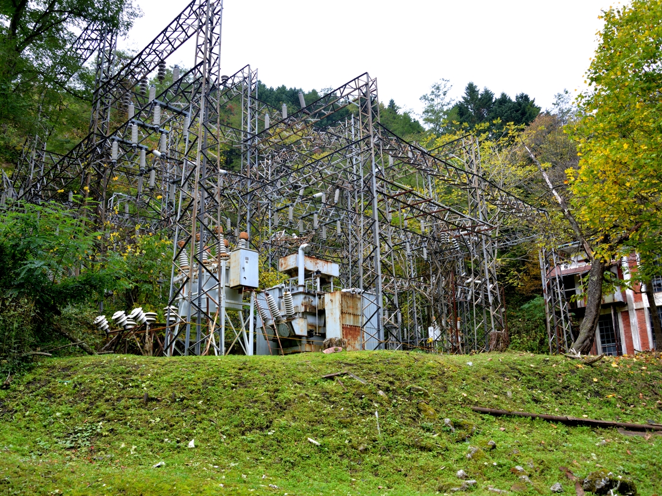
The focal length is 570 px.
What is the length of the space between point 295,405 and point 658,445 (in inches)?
230

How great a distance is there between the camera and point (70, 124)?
83.5 ft

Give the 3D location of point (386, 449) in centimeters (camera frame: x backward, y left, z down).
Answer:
(-858, -84, 305)

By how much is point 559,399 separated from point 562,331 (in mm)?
16924

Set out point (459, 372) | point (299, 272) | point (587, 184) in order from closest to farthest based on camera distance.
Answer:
point (459, 372) < point (587, 184) < point (299, 272)

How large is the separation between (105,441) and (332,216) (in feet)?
70.3

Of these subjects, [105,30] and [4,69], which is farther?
[105,30]

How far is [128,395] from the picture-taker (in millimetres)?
9353

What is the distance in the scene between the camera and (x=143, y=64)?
19398 mm

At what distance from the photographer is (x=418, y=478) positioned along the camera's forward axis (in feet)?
25.7

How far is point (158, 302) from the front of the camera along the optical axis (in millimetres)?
17578

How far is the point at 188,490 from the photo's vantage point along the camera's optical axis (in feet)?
21.5

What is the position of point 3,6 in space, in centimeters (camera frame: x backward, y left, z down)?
(-1689, 989, -729)

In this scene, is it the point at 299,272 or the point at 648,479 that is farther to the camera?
the point at 299,272

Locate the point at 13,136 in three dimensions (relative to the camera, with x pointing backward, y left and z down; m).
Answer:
(-23.95, 13.57, -4.79)

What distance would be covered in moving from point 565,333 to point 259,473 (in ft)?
62.6

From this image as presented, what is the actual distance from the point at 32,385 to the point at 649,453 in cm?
1007

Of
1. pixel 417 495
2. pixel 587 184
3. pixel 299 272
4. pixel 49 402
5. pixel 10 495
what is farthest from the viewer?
pixel 299 272

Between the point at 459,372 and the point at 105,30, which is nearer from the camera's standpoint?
the point at 459,372

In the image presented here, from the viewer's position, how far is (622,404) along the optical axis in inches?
435

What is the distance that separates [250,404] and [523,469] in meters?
4.31

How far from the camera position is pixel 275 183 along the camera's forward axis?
2372 centimetres

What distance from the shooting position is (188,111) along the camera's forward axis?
19415 millimetres
